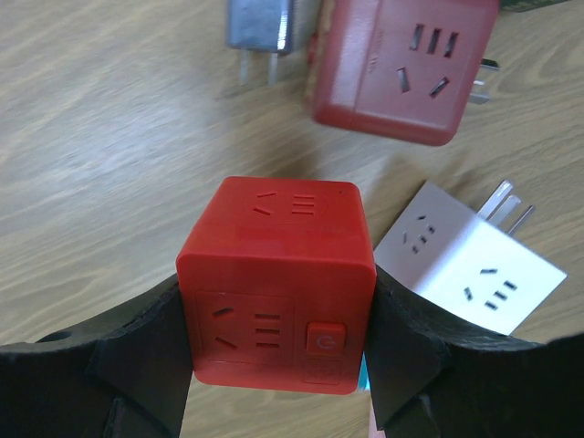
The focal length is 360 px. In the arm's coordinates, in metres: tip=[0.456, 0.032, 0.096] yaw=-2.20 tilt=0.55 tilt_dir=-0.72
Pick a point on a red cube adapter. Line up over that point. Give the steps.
Red cube adapter: pixel (278, 284)
Where the gripper would land: (281, 268)
Error right in the image ≈ -0.001 m
Error up in the image ≈ 0.015 m (measured in the arm's xy plane; from this camera angle, the point appears below the landing spot)
Image right, in the arm's axes = (cos(yaw), sin(yaw)) = (cos(-2.20), sin(-2.20)) = (-0.589, -0.808)
Image up, in the arm's axes = (-sin(yaw), cos(yaw)) = (0.808, -0.589)
Move = error right * image right + error up * image up = -0.001 * (-0.589, -0.808) + 0.015 * (0.808, -0.589) = (0.013, -0.008) m
Target = tip + move = (0.456, 0.032) + (0.013, -0.008) = (0.469, 0.024) m
Distance to move = sqrt(0.013^2 + (-0.008)^2) = 0.015 m
Already lined up (within 0.02 m)? 0.015 < 0.02, so yes
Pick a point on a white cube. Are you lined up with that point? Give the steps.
White cube: pixel (470, 260)
Where the gripper would land: (281, 268)
Error right in the image ≈ 0.084 m
Error up in the image ≈ -0.002 m
Image right, in the arm's axes = (cos(yaw), sin(yaw)) = (cos(-2.20), sin(-2.20)) = (-0.589, -0.808)
Image up, in the arm's axes = (-sin(yaw), cos(yaw)) = (0.808, -0.589)
Move = error right * image right + error up * image up = 0.084 * (-0.589, -0.808) + (-0.002) * (0.808, -0.589) = (-0.051, -0.067) m
Target = tip + move = (0.456, 0.032) + (-0.051, -0.067) = (0.405, -0.035) m
Distance to move = sqrt((-0.051)^2 + (-0.067)^2) = 0.084 m
Lined up (within 0.02 m)? 0.084 >= 0.02, so no
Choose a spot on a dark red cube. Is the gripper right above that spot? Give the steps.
Dark red cube: pixel (401, 64)
Where the gripper would land: (281, 268)
Error right in the image ≈ 0.046 m
Error up in the image ≈ 0.078 m
Image right, in the arm's axes = (cos(yaw), sin(yaw)) = (cos(-2.20), sin(-2.20)) = (-0.589, -0.808)
Image up, in the arm's axes = (-sin(yaw), cos(yaw)) = (0.808, -0.589)
Move = error right * image right + error up * image up = 0.046 * (-0.589, -0.808) + 0.078 * (0.808, -0.589) = (0.036, -0.083) m
Target = tip + move = (0.456, 0.032) + (0.036, -0.083) = (0.492, -0.051) m
Distance to move = sqrt(0.036^2 + (-0.083)^2) = 0.090 m
Lined up (within 0.02 m)? 0.090 >= 0.02, so no
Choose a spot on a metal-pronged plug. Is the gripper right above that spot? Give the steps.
Metal-pronged plug: pixel (260, 27)
Where the gripper would land: (281, 268)
Error right in the image ≈ -0.005 m
Error up in the image ≈ 0.095 m
Image right, in the arm's axes = (cos(yaw), sin(yaw)) = (cos(-2.20), sin(-2.20)) = (-0.589, -0.808)
Image up, in the arm's axes = (-sin(yaw), cos(yaw)) = (0.808, -0.589)
Move = error right * image right + error up * image up = -0.005 * (-0.589, -0.808) + 0.095 * (0.808, -0.589) = (0.080, -0.052) m
Target = tip + move = (0.456, 0.032) + (0.080, -0.052) = (0.536, -0.020) m
Distance to move = sqrt(0.080^2 + (-0.052)^2) = 0.095 m
Lined up (within 0.02 m)? 0.095 >= 0.02, so no
